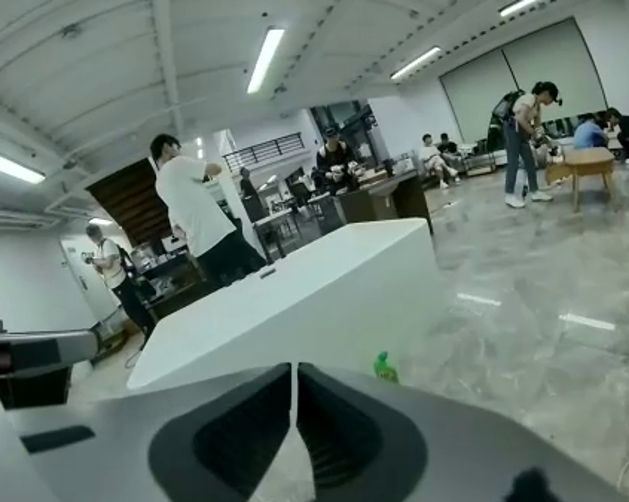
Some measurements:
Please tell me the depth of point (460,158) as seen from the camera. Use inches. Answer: 179.1 in
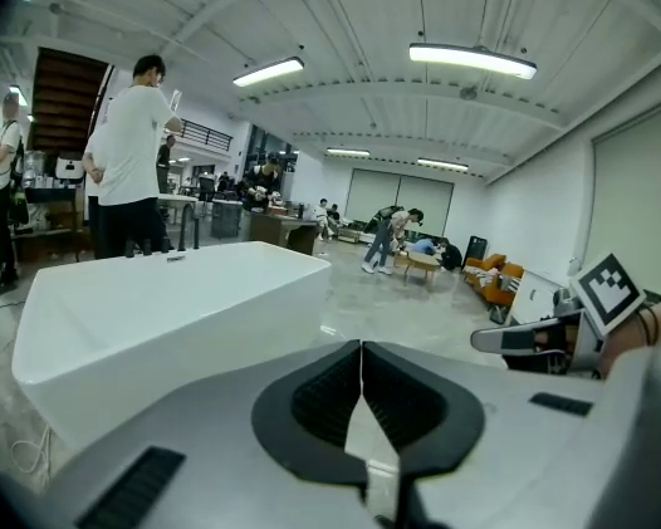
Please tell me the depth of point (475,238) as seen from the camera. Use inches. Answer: 157.9 in
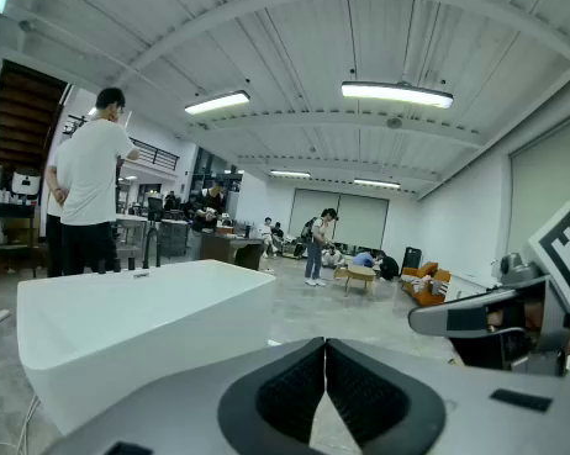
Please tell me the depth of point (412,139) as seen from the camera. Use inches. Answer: 107.9 in
